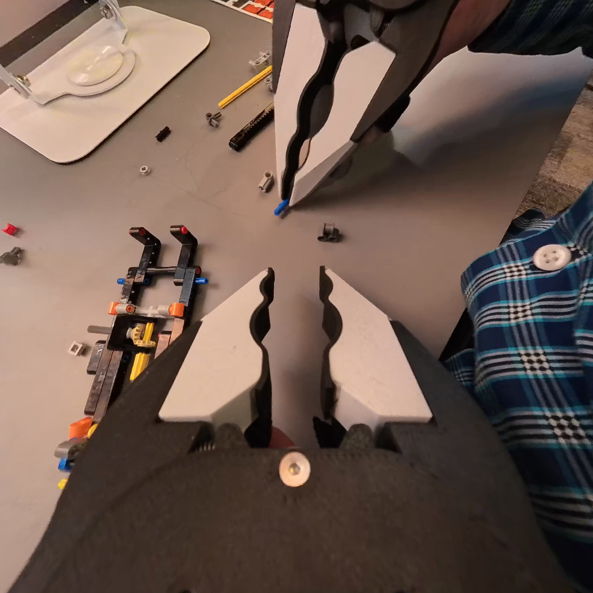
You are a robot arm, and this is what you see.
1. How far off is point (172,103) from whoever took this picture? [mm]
~257 millimeters.
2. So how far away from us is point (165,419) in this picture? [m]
~0.062 meters.
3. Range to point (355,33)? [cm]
~14.0 centimeters.
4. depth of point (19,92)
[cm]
~25.3 centimeters.
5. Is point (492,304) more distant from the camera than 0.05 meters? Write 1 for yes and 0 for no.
1
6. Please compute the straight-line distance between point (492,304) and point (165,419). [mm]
~126 millimeters.
